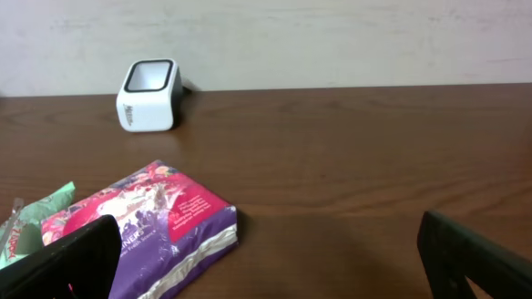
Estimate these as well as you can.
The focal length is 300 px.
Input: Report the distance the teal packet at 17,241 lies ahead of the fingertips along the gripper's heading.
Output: About 11.4 cm along the axis.
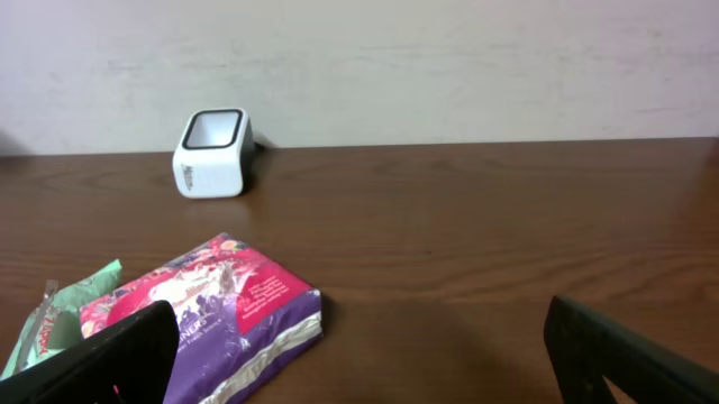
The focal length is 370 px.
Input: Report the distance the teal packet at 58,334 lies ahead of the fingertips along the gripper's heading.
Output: About 11.5 cm along the axis.
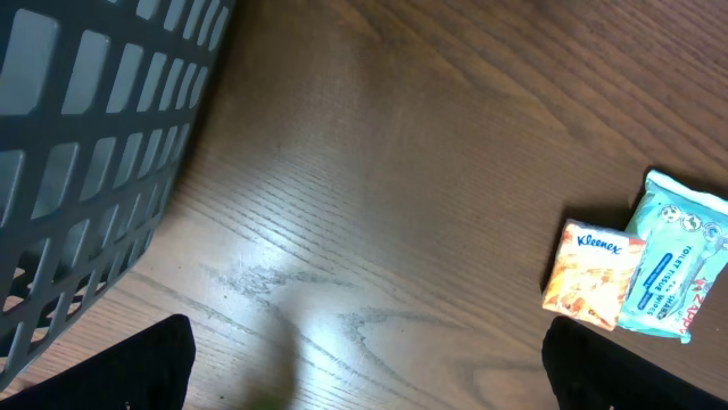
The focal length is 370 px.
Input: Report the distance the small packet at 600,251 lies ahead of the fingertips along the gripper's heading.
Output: About 16.6 cm along the axis.
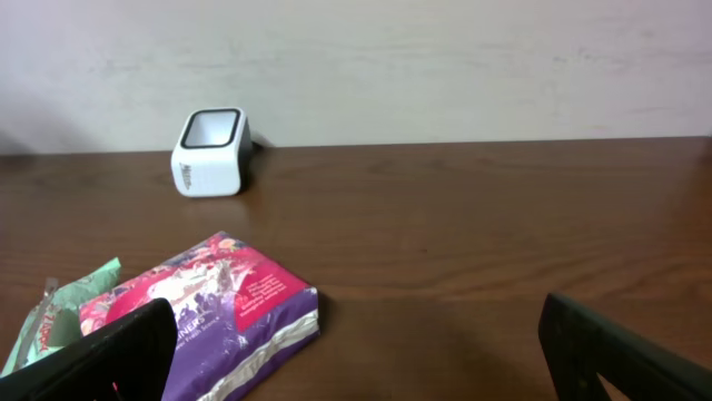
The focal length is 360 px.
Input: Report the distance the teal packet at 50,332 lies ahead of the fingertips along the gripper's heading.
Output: About 11.4 cm along the axis.
